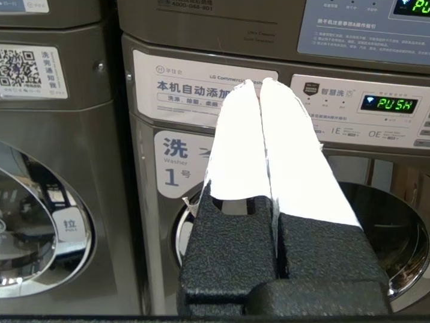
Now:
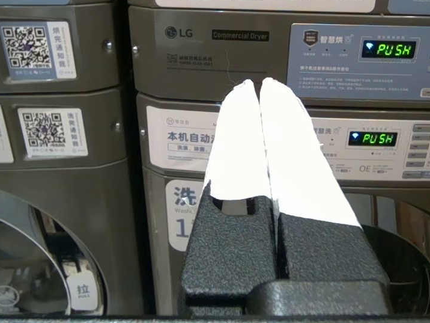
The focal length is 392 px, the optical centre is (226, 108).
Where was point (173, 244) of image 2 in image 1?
[161, 191]
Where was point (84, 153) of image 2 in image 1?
[63, 95]
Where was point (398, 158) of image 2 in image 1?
[413, 126]
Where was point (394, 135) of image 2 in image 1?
[413, 101]
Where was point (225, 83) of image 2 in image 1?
[227, 32]
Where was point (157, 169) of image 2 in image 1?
[145, 118]
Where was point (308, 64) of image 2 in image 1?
[328, 17]
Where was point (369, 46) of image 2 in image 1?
[404, 0]
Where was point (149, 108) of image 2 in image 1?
[136, 53]
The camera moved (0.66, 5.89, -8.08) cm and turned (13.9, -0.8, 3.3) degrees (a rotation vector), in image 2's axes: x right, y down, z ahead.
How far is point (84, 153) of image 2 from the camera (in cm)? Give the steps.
Match in image 1: (63, 95)
Lens distortion: small
With the camera's turn undone = (63, 95) rotated by (-13.9, 0.8, -3.3) degrees = (68, 201)
Disparity in y = 201 − 153 = 48 px
Pixels from centre = 201 − 108 = 93 px
Depth = (focal length × move down − pixels from centre × move ahead) ÷ disparity = (392 × 5.89 − 93 × (-8.08)) ÷ 48 = (2308.88 − (-751.44)) ÷ 48 = 3060.32 ÷ 48 = 63.8 cm
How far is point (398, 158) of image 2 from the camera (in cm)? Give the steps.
Match in image 1: (413, 126)
Lens distortion: small
With the camera's turn undone = (413, 126) rotated by (-13.9, 0.8, -3.3) degrees = (431, 213)
Disparity in y = 213 − 158 = 55 px
Pixels from centre = 213 − 108 = 105 px
Depth = (focal length × move down − pixels from centre × move ahead) ÷ disparity = (392 × 5.89 − 105 × (-8.08)) ÷ 55 = (2308.88 − (-848.4)) ÷ 55 = 3157.28 ÷ 55 = 57.4 cm
